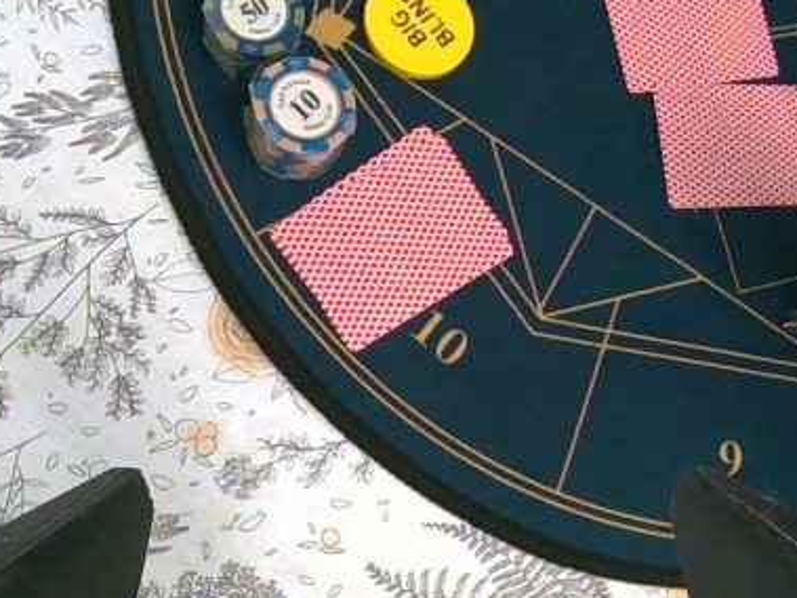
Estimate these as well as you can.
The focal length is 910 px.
Could you tell me the width of the card @ (396, 236)?
a: 9 cm b: 4 cm c: 17 cm d: 34 cm
Answer: a
